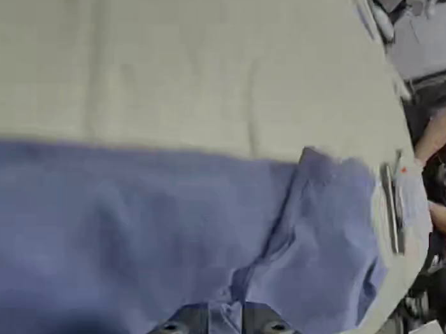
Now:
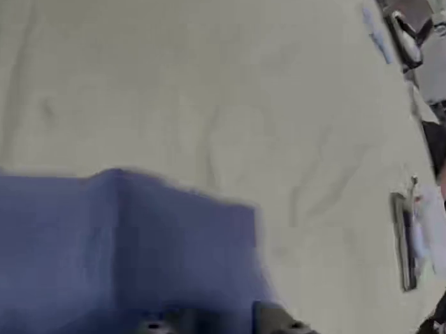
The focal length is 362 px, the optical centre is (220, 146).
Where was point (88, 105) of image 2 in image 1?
[153, 71]
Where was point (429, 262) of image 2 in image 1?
[411, 230]
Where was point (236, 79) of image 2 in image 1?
[262, 51]
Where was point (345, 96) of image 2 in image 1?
[342, 70]
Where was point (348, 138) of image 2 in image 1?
[347, 109]
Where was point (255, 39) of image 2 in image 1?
[273, 14]
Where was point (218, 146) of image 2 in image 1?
[255, 112]
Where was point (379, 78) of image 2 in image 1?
[367, 54]
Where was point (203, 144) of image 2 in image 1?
[243, 110]
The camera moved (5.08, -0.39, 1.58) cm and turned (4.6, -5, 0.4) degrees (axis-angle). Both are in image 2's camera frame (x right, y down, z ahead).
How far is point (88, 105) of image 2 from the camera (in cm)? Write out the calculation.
Same point in image 1: (153, 71)
Lens distortion: too large to triangulate
Depth by eye ~ 18.4 cm
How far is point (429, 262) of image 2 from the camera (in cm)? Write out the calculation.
Same point in image 1: (411, 230)
Lens distortion: too large to triangulate
Depth by eye ~ 59.6 cm
